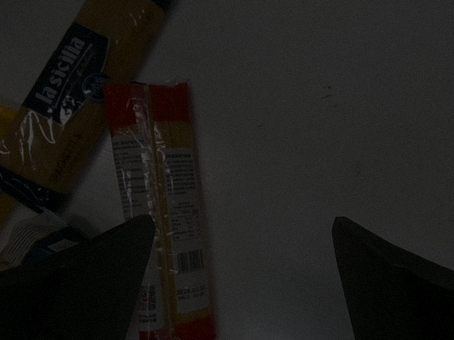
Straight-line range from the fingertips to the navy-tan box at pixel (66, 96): twenty-seven centimetres.
